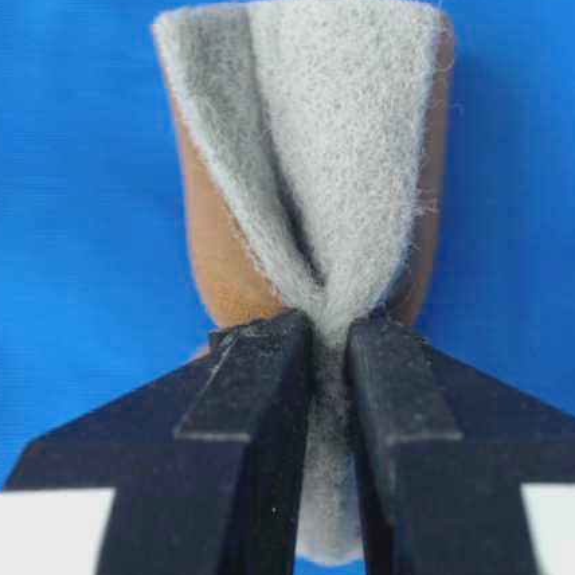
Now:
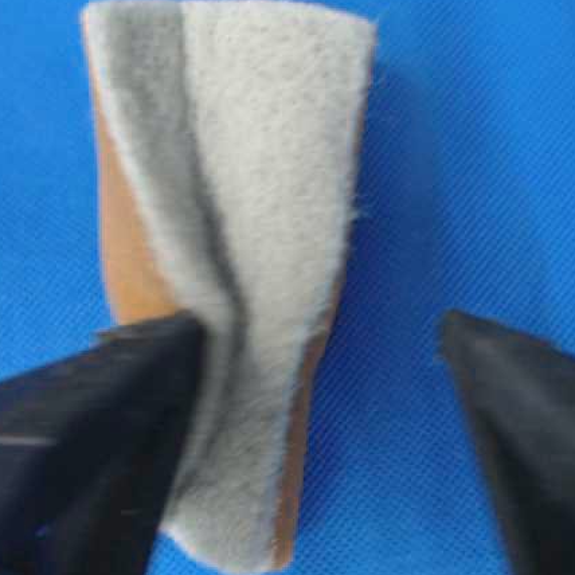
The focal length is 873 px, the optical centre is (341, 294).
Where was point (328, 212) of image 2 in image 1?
moved
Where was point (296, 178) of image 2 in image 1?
moved
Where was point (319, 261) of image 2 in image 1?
moved
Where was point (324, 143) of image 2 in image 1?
moved
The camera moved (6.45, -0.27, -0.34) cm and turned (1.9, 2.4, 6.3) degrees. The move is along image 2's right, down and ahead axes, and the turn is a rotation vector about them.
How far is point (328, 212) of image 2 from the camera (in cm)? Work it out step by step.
Match in image 1: it moved, so can't triangulate
Depth by eye ~ 15.7 cm
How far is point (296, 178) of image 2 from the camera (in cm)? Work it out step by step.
Match in image 1: it moved, so can't triangulate
Depth by eye ~ 15.6 cm
